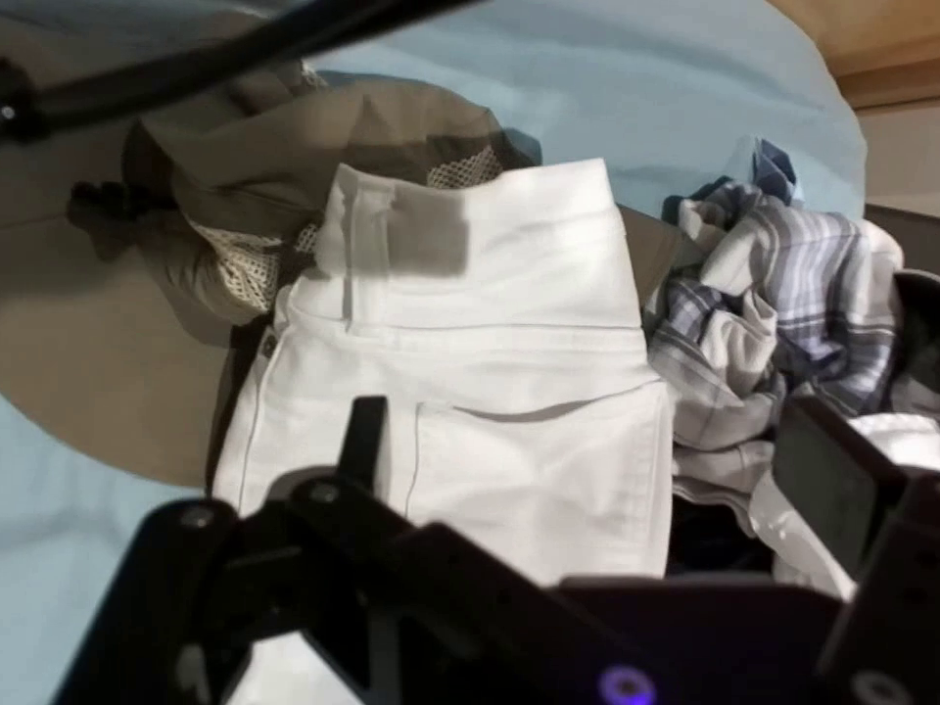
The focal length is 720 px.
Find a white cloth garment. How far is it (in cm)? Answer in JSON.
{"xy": [460, 311], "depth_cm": 30.9}
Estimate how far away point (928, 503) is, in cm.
11.3
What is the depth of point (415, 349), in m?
0.308
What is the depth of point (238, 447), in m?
0.319
